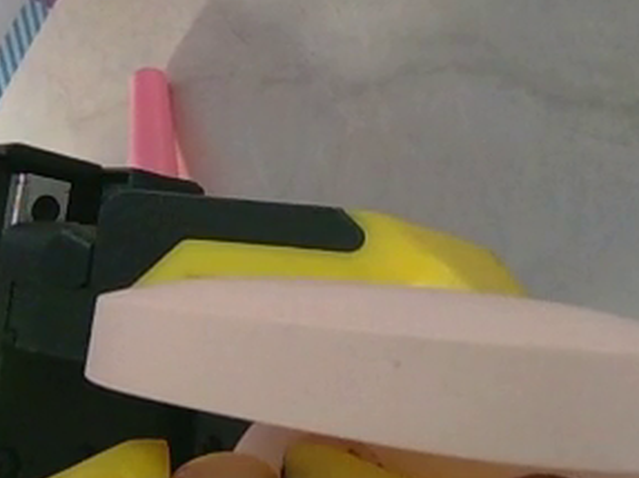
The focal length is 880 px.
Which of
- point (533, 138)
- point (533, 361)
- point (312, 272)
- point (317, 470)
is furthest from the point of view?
point (533, 138)

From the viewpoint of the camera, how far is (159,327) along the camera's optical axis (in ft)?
0.24

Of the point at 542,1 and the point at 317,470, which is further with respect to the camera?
the point at 542,1

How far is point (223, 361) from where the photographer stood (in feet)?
0.23

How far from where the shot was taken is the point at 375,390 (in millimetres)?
64

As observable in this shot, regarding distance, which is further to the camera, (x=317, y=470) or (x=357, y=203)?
(x=357, y=203)

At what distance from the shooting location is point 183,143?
493 millimetres

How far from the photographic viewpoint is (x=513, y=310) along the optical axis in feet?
0.24

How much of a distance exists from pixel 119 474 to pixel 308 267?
0.134 feet

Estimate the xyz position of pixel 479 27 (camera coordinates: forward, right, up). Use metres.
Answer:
(0.401, 0.072, 0.096)

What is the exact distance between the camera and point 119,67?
544 millimetres

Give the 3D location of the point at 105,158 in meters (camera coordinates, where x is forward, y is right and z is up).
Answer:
(0.529, -0.132, 0.050)

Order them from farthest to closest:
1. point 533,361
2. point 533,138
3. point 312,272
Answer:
point 533,138
point 312,272
point 533,361

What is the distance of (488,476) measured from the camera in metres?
0.09

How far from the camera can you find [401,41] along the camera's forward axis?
424mm

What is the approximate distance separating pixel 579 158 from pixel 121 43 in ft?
1.02

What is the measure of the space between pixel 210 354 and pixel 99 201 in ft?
0.30

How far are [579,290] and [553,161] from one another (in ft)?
0.18

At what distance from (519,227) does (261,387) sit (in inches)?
12.38

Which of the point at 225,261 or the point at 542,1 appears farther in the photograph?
the point at 542,1

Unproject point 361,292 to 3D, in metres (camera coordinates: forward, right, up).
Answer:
(0.078, 0.003, -0.005)

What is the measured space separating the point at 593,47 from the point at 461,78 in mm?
58

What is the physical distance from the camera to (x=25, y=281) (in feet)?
0.42
